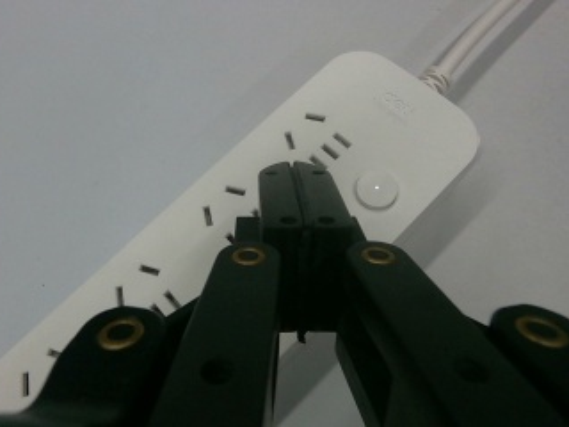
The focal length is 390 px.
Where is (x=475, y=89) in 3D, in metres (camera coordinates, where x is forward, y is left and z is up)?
(0.183, -0.088, 0.057)

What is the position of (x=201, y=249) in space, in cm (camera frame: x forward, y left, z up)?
(13.5, 2.9, -1.3)

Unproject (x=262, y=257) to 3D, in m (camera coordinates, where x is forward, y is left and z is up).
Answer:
(0.076, 0.004, -0.009)

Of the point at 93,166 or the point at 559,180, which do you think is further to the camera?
the point at 93,166

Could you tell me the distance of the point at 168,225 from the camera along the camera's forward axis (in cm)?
13.9

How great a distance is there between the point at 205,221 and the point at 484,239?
0.366 ft

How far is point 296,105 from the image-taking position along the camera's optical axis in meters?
0.152

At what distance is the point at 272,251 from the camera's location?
7.7 cm

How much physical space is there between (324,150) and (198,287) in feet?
0.221

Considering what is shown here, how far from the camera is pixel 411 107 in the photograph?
14.7cm

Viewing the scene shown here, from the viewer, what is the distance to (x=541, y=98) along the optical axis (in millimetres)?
178

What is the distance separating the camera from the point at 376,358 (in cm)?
6.8

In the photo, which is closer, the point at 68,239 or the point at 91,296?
the point at 91,296

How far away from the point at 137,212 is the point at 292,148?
0.081 metres

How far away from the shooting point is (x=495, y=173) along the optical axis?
0.553ft

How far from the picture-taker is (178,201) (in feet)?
0.466

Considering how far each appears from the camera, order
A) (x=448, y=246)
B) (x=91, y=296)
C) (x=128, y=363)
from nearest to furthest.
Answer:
(x=128, y=363) → (x=91, y=296) → (x=448, y=246)

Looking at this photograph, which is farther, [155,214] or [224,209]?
[155,214]

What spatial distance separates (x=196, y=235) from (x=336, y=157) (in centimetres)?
5.9

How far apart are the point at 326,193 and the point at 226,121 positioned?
0.343 feet

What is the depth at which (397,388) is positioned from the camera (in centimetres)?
5.8

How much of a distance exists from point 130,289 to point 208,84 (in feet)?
0.374

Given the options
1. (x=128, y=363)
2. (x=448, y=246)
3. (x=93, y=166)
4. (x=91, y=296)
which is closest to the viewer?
(x=128, y=363)
